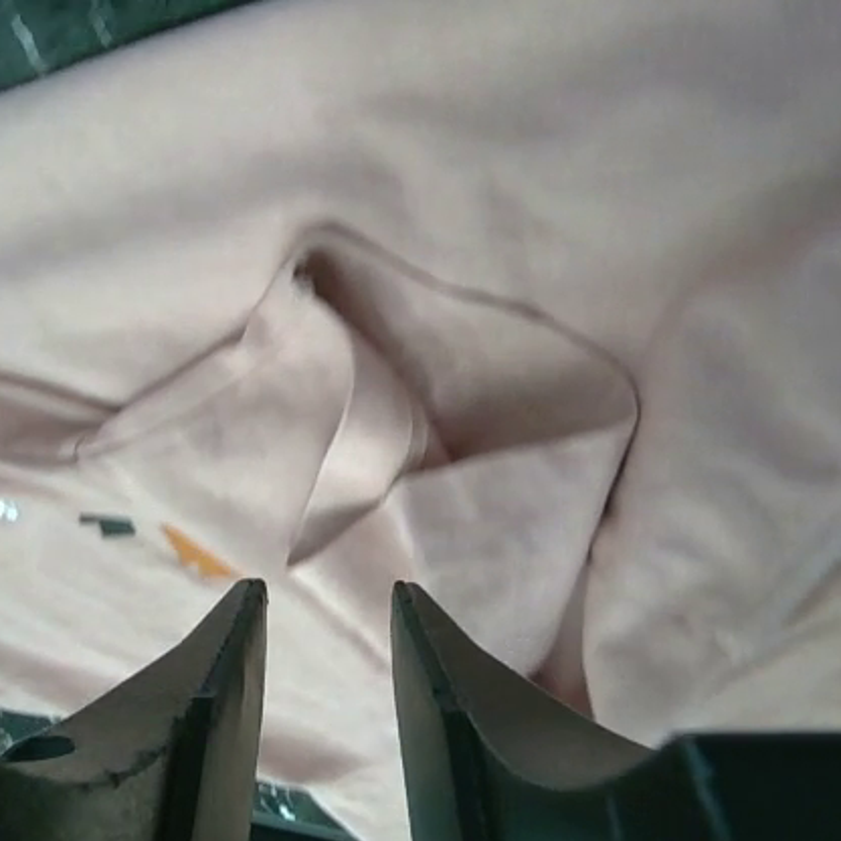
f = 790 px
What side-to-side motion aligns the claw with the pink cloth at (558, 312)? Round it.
5 cm right

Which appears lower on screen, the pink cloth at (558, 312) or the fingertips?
The fingertips

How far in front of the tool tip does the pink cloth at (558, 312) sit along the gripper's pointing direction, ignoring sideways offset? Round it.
Roughly 7 cm

